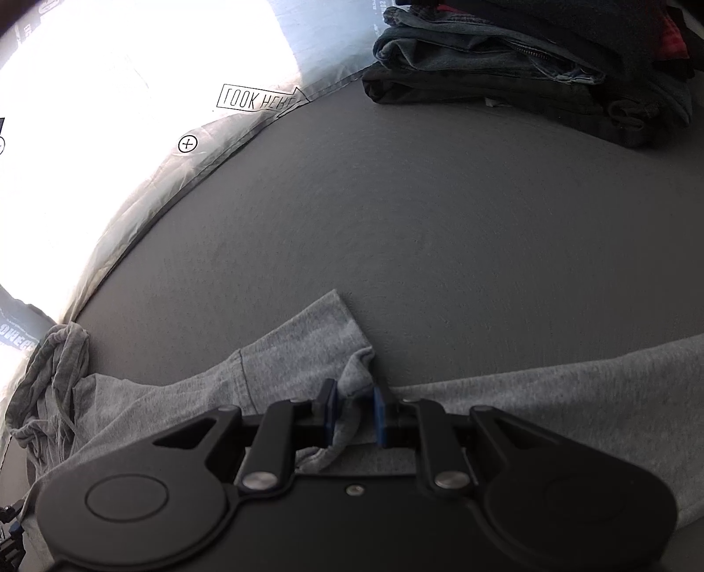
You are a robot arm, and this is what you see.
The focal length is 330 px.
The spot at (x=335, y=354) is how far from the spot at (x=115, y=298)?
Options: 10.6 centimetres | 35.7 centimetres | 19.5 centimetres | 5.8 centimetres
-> 35.7 centimetres
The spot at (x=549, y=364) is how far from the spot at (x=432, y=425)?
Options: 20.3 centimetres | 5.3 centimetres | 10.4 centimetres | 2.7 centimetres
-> 10.4 centimetres
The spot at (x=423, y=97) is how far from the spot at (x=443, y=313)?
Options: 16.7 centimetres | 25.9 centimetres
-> 25.9 centimetres
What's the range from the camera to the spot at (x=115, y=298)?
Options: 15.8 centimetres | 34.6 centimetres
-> 34.6 centimetres
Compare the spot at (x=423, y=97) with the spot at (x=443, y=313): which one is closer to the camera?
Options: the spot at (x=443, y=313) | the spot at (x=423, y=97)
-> the spot at (x=443, y=313)
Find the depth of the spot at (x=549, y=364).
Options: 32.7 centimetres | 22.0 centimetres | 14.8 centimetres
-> 14.8 centimetres
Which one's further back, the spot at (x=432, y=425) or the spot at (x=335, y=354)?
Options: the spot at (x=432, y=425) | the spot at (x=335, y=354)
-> the spot at (x=335, y=354)
